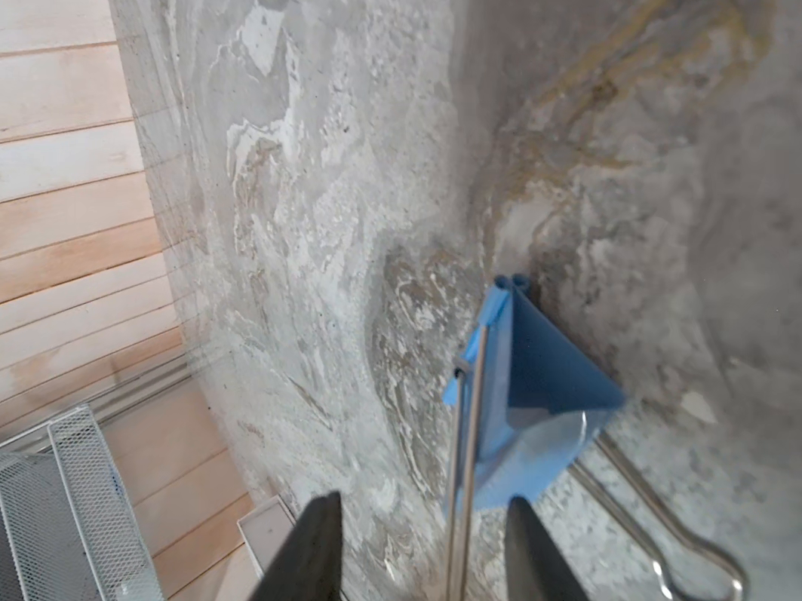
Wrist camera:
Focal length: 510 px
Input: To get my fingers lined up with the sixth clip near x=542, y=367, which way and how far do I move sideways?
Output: I'd say 0.023 m right.
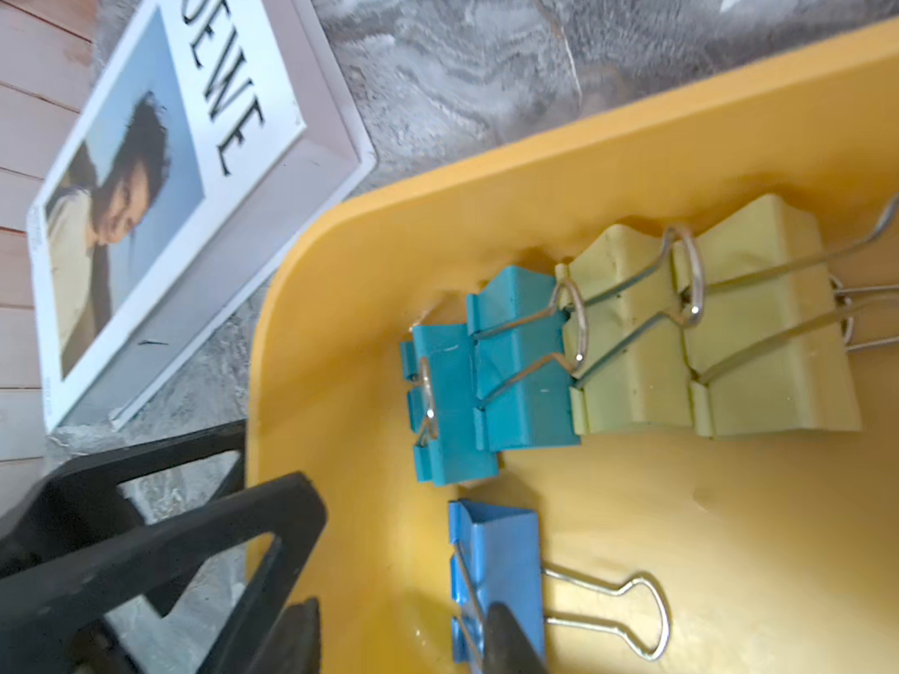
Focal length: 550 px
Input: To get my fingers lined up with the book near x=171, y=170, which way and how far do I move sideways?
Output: I'd say 0.116 m left.
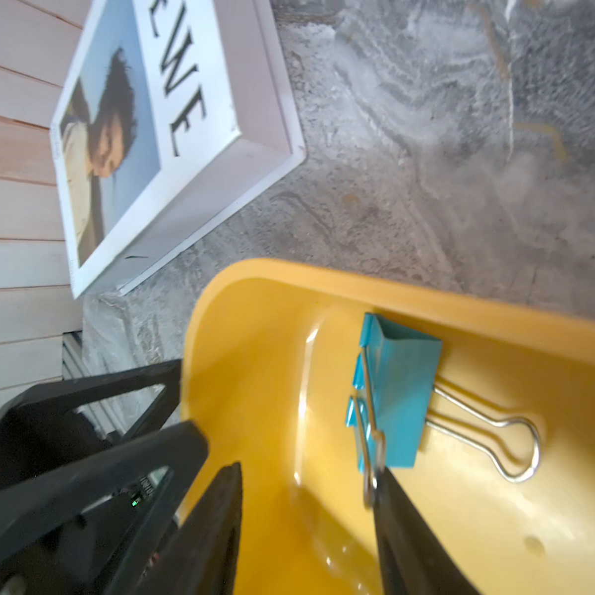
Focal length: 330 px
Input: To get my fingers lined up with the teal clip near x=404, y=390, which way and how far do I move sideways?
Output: I'd say 0.034 m right.
